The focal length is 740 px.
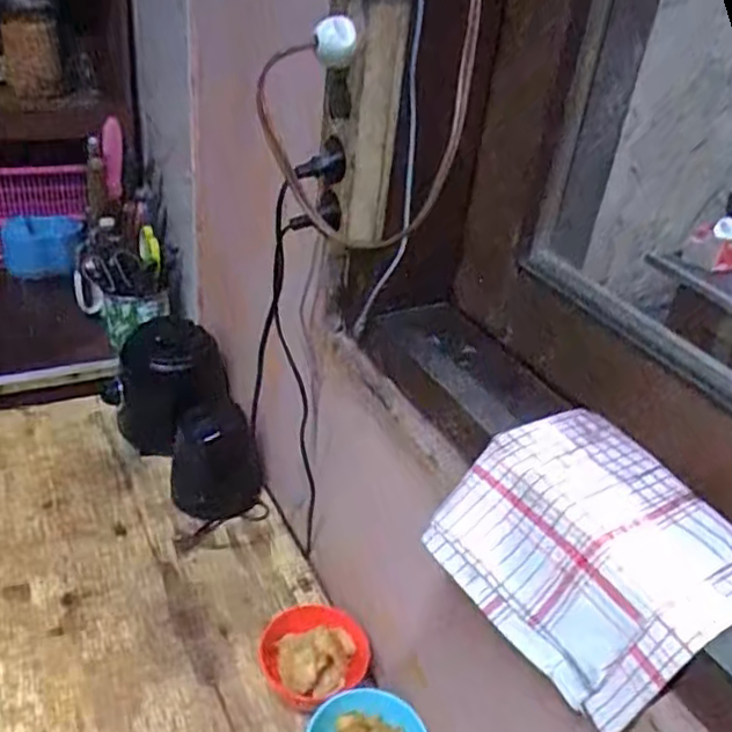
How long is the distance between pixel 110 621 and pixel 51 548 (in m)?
0.13

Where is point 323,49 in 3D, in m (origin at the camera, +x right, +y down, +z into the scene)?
(-0.031, -0.235, 0.558)

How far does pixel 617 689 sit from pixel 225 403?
0.65 meters

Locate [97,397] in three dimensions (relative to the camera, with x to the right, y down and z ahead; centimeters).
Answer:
(-39.7, 4.7, 109.6)

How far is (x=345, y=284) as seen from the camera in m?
0.71

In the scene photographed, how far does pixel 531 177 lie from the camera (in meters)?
0.60

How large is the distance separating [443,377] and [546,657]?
0.24 meters

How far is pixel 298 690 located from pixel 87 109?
36.63 inches

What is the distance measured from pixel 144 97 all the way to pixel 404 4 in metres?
0.75

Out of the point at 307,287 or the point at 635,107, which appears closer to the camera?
the point at 307,287

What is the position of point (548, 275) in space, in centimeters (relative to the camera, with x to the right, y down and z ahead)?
(15.1, -7.5, 61.7)

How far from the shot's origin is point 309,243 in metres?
0.66

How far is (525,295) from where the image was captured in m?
0.63

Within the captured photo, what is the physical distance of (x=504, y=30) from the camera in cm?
58.0

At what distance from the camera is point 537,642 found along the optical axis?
46.4 cm

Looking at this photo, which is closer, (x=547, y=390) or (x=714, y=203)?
(x=547, y=390)

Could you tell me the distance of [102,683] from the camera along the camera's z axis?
74.1 centimetres

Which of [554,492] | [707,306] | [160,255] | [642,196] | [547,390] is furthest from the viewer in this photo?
[642,196]

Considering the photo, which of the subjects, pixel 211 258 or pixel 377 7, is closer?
pixel 377 7

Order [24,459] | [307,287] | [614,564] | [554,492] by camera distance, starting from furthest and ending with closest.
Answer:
1. [24,459]
2. [307,287]
3. [554,492]
4. [614,564]

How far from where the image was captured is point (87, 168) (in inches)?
46.52

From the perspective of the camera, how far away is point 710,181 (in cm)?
254.5

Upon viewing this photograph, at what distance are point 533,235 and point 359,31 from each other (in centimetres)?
20.9
